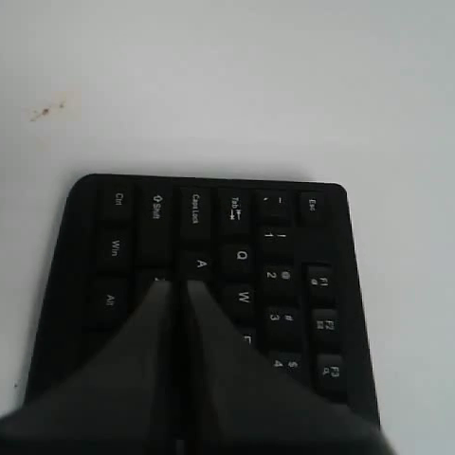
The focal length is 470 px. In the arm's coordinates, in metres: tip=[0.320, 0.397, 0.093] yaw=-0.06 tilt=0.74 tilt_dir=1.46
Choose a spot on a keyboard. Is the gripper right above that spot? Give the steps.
Keyboard: pixel (268, 244)
Where the gripper would land: (159, 363)
Offset right in the image ~ 0.049 m
Offset up in the image ~ 0.052 m
Image right, in the arm's axes = (cos(yaw), sin(yaw)) = (cos(-0.06), sin(-0.06)) = (0.998, -0.060)
Image up, in the arm's axes = (-sin(yaw), cos(yaw)) = (0.060, 0.998)
Move = offset right * image right + offset up * image up = 0.049 * (0.998, -0.060) + 0.052 * (0.060, 0.998) = (0.052, 0.049) m
Target = tip + move = (0.320, 0.397) + (0.052, 0.049) = (0.372, 0.446) m
Length of the move = sqrt(0.052**2 + 0.049**2) = 0.071 m
Lined up (within 0.02 m)? 0.071 >= 0.02, so no
